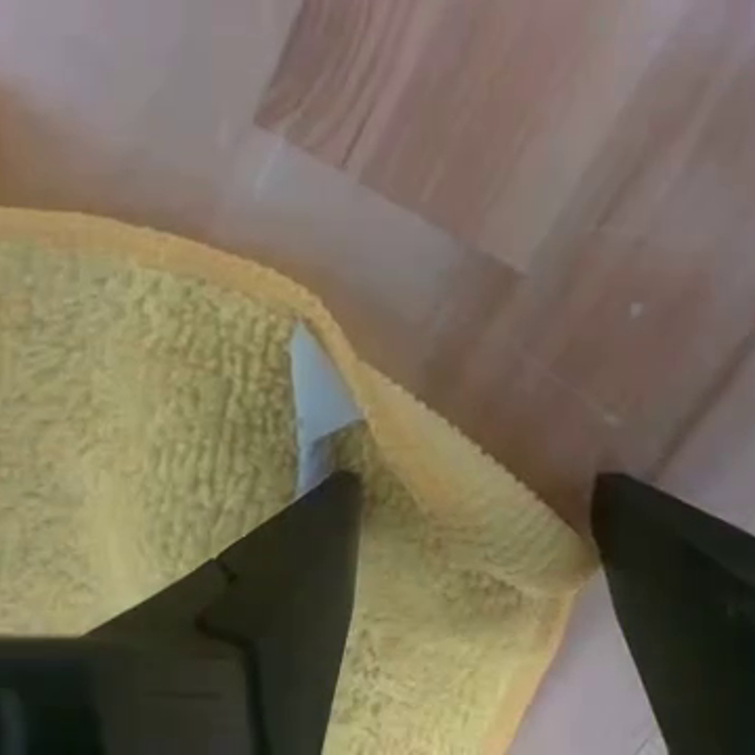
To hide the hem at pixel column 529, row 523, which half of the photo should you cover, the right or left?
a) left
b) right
b

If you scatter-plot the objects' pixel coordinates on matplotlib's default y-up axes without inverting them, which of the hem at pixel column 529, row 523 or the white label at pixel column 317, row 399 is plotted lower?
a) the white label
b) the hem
a

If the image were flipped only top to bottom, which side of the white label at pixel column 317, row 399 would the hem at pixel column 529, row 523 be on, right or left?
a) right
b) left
a

